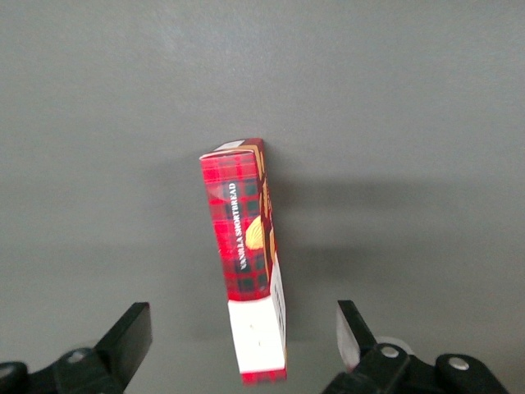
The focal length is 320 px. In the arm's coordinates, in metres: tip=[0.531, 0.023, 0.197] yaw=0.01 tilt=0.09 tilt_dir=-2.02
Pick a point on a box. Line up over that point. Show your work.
Box: at (244, 263)
Where the gripper would land: (252, 244)
Gap right in the picture ~ -0.006 m
Gap up in the picture ~ -0.015 m
Picture right, in the arm's axes = (cos(yaw), sin(yaw)) = (cos(0.01), sin(0.01)) = (1.000, 0.010)
Picture up, in the arm's axes = (-sin(yaw), cos(yaw)) = (-0.010, 1.000)
Move = gap right * picture right + gap up * picture up = -0.006 * (1.000, 0.010) + (-0.015) * (-0.010, 1.000) = (-0.006, -0.015) m
Target = tip + move = (0.531, 0.023) + (-0.006, -0.015) = (0.525, 0.008) m
Distance to move = sqrt((-0.006)**2 + (-0.015)**2) = 0.016 m
Lined up to begin with (within 0.02 m)? 0.016 < 0.02, so yes
